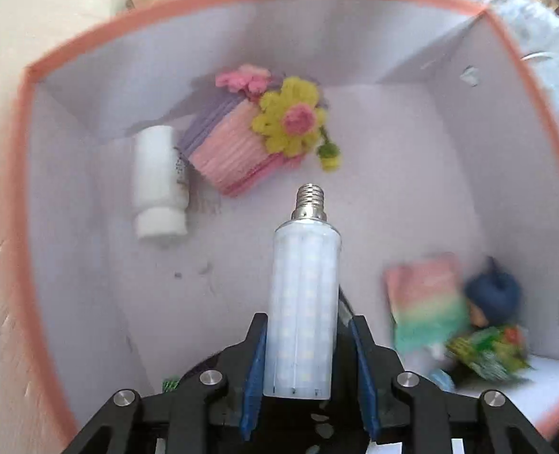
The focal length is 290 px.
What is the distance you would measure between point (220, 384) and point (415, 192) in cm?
22.1

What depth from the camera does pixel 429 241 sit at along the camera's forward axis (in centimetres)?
22.4

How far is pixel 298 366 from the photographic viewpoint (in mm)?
94

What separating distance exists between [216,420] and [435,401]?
0.188ft

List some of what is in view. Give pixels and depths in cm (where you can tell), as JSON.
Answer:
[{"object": "bulb", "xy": [303, 305], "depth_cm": 10.2}, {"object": "blue toy", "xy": [494, 292]}, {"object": "white bottle", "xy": [159, 180]}, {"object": "knitted cupcake", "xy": [253, 139]}, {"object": "box", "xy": [26, 209]}]

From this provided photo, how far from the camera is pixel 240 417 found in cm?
6.3

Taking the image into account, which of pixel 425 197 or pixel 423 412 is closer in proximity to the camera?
pixel 423 412

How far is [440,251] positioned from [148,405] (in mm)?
236

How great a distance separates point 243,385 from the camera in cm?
7.4

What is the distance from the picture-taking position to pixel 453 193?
22.9cm

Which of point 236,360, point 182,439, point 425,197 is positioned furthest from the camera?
point 425,197

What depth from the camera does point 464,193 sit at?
0.229 meters

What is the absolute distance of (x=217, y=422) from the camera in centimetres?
6.1

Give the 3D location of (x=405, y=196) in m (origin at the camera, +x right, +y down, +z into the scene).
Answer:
(0.107, -0.027, 0.231)

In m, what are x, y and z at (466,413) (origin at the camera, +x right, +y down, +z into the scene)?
(0.050, 0.051, 0.055)

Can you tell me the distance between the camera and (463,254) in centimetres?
22.0

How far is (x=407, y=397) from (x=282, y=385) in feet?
0.152

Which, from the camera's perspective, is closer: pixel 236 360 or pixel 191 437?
pixel 191 437
